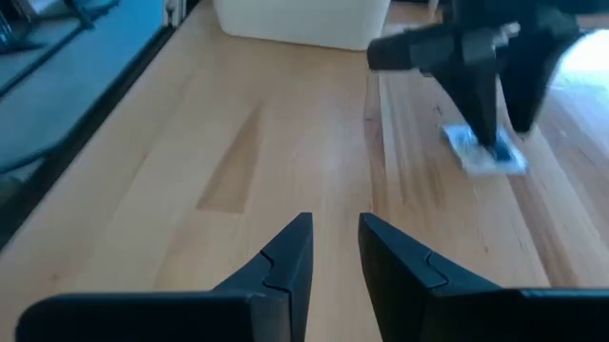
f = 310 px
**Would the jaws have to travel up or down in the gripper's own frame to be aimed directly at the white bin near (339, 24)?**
up

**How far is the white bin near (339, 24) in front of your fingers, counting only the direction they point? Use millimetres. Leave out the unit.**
246

